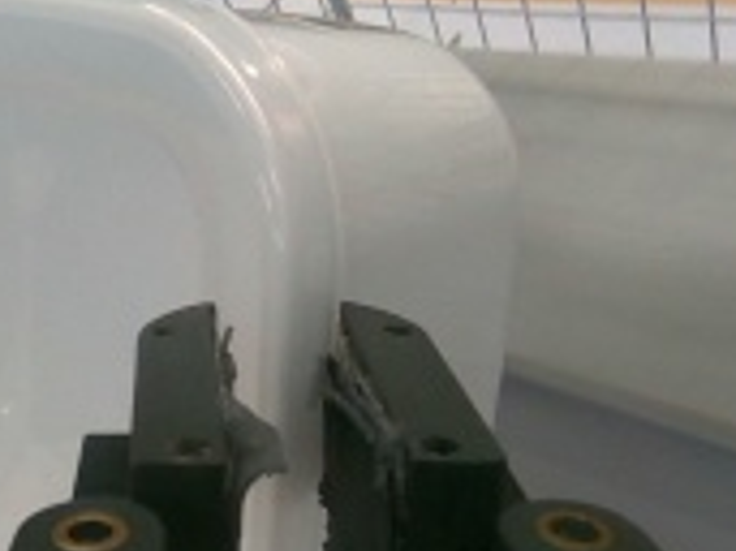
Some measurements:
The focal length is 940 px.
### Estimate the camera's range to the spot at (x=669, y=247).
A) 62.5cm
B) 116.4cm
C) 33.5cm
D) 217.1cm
C) 33.5cm

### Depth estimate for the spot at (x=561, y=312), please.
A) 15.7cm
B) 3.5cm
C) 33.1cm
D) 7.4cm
C) 33.1cm

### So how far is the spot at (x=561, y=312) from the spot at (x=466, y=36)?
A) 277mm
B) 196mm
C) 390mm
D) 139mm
B) 196mm

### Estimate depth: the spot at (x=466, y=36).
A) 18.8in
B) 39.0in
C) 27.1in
A) 18.8in

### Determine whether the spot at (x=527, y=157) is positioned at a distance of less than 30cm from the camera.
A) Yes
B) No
B) No

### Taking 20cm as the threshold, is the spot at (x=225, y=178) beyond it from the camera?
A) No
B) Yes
A) No

